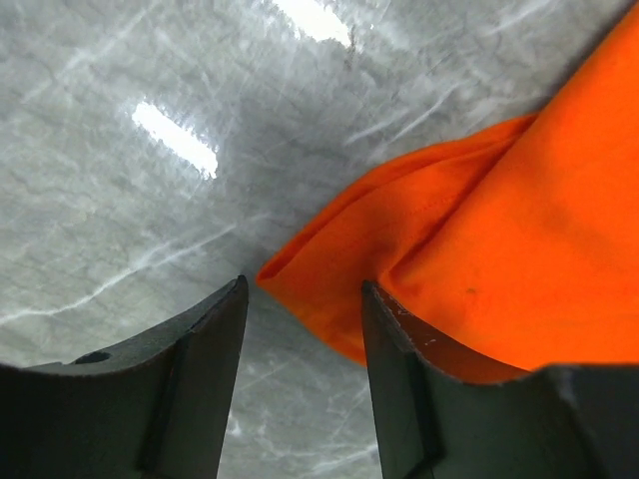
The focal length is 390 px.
Can you estimate how far the surface at (462, 213) is from the surface at (238, 58)?
A: 85 centimetres
B: 40 centimetres
C: 19 centimetres
D: 9 centimetres
D: 9 centimetres
From where the camera is, is the surface at (238, 58) the more distant one compared to the surface at (523, 314)?
A: Yes
B: No
B: No
how far between the surface at (572, 86) and the surface at (132, 440)
A: 15 centimetres
B: 21 centimetres
A: 15 centimetres
